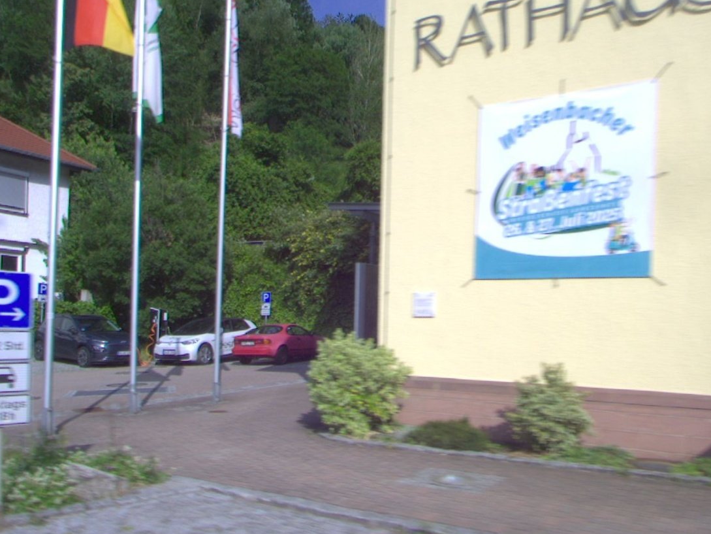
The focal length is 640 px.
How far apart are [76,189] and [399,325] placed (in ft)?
96.5

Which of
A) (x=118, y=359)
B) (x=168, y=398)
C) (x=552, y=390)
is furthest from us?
(x=118, y=359)

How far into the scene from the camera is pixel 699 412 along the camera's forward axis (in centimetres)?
609

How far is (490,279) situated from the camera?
756cm

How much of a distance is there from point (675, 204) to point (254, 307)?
21.4 m

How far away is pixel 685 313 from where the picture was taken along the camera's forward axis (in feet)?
20.8

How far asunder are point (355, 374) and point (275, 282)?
18.8m

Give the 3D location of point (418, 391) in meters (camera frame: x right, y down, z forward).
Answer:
(0.79, 1.48, 7.86)

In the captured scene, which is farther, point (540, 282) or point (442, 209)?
point (442, 209)

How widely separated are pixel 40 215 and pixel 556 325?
2419 centimetres

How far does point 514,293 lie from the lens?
738cm

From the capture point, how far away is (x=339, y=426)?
24.8 ft

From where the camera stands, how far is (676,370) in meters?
6.35

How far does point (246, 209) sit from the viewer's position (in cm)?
3283

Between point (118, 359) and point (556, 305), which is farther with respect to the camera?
point (118, 359)

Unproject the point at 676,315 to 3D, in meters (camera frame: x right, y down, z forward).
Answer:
(3.29, 0.47, 6.39)

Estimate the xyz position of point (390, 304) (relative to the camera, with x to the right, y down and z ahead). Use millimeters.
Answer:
(465, 466, 8302)

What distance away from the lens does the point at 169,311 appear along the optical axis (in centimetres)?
2445

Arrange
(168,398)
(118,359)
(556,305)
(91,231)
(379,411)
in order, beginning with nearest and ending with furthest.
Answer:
(556,305), (379,411), (168,398), (118,359), (91,231)

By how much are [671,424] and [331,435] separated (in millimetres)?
3865

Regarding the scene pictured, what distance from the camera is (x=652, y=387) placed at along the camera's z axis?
6452mm

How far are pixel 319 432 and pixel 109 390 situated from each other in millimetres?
7382
